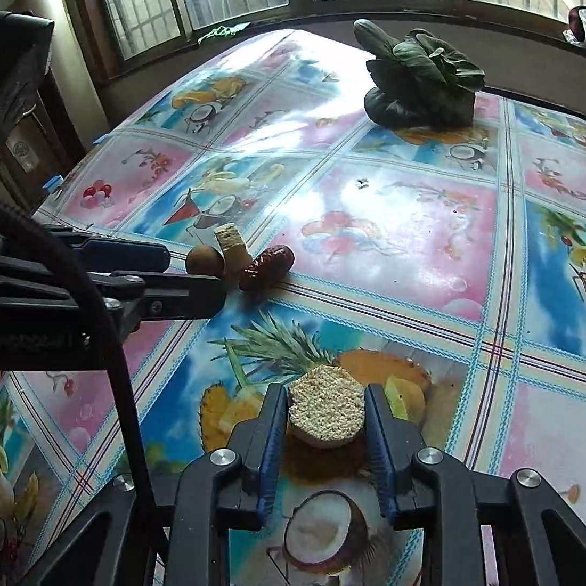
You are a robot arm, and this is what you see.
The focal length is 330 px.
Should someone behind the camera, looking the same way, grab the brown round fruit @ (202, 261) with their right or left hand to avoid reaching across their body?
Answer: left
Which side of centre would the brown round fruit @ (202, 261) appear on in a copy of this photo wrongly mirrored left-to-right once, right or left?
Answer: right
